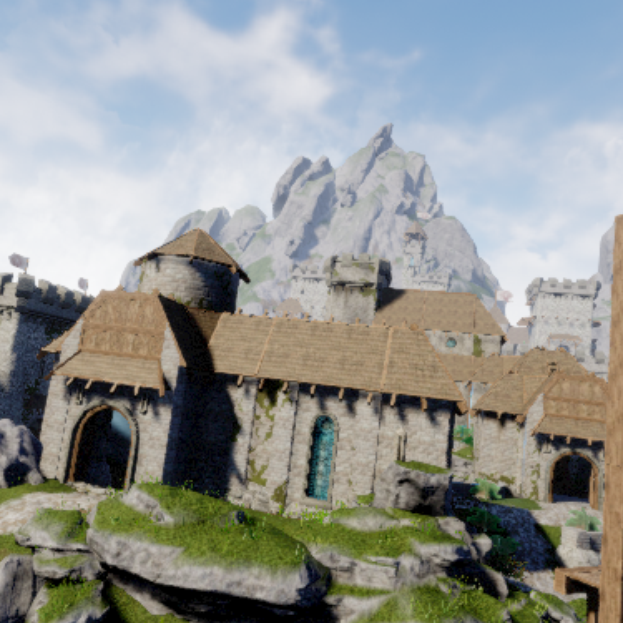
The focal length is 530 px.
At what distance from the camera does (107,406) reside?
24089 millimetres

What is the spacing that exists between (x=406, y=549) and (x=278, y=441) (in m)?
8.49

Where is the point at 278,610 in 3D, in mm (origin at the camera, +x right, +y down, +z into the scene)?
(-1027, 8949, 15655)

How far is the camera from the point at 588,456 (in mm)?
38131

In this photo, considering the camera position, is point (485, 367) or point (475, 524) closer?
point (475, 524)

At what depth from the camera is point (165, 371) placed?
23.6 meters

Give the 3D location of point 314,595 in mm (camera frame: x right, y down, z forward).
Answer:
(60, 8618, 15941)

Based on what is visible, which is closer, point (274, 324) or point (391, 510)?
point (391, 510)

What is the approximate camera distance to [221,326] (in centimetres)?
2785

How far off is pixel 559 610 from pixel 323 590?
34.5 feet

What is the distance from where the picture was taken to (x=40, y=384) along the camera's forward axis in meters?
50.4

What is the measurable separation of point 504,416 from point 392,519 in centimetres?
2633

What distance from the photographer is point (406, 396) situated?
24.2 meters

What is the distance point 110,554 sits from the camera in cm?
1599

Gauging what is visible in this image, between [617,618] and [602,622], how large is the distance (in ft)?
0.66

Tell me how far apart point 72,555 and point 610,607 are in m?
15.7

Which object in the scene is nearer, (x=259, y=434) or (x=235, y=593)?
(x=235, y=593)

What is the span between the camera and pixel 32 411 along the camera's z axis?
162 feet

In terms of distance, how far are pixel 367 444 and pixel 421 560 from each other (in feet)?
21.1

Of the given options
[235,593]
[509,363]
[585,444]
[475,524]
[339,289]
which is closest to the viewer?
[235,593]

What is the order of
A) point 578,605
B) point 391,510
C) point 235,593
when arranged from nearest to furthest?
1. point 235,593
2. point 391,510
3. point 578,605

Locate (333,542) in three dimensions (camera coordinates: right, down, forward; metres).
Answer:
(0.68, 7.82, 17.84)

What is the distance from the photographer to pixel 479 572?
65.9 feet
